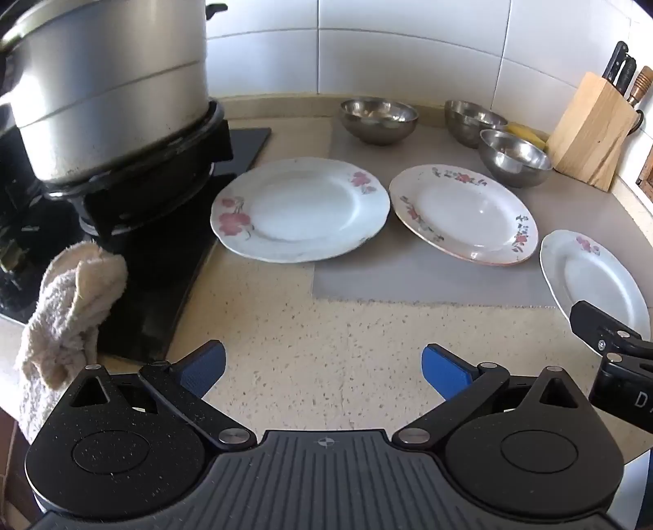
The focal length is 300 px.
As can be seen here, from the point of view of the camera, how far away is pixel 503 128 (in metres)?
0.39

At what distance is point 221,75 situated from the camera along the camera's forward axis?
45.1cm

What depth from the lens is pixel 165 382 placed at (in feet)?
0.26

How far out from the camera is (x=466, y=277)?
0.840 ft

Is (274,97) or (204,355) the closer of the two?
(204,355)

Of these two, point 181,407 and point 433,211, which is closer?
point 181,407

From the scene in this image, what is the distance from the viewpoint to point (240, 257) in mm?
271

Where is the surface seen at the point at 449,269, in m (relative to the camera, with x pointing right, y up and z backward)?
(0.113, 0.003, -0.262)

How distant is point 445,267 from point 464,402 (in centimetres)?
20.9

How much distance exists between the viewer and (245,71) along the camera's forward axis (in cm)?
44.6

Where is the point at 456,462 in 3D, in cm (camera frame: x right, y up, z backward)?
(2.7, -3.8, -4.8)

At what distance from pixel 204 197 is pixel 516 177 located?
0.39 meters

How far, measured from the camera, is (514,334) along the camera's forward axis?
21.7 centimetres

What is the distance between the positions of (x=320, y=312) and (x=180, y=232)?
169 millimetres

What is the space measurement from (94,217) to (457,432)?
0.32 metres

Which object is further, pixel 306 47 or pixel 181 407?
pixel 306 47

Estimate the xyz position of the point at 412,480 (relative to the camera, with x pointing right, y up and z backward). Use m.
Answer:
(0.016, -0.039, -0.046)

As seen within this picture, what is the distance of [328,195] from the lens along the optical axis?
12.64 inches

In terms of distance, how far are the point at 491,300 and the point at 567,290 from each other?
0.299 feet

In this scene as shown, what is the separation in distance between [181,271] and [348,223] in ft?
0.53

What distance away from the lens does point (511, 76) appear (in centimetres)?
39.3

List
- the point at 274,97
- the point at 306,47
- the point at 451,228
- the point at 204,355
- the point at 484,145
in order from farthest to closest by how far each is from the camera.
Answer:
the point at 274,97, the point at 306,47, the point at 484,145, the point at 451,228, the point at 204,355

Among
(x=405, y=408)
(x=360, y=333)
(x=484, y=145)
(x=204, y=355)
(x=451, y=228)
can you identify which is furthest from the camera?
(x=484, y=145)
